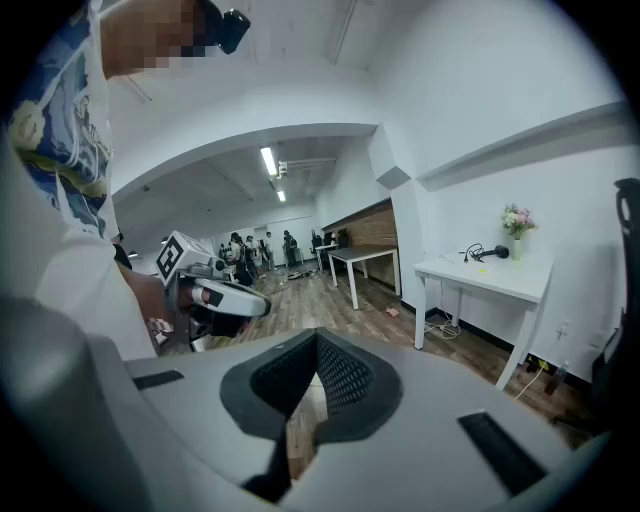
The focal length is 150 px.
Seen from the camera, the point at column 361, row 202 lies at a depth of 8.8 ft.
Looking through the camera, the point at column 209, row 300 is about 0.6 ft away.
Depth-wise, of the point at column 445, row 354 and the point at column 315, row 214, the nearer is the point at column 445, row 354.
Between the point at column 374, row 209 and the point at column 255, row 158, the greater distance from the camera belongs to the point at column 255, row 158.
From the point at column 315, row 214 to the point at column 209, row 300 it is 19.5 ft.
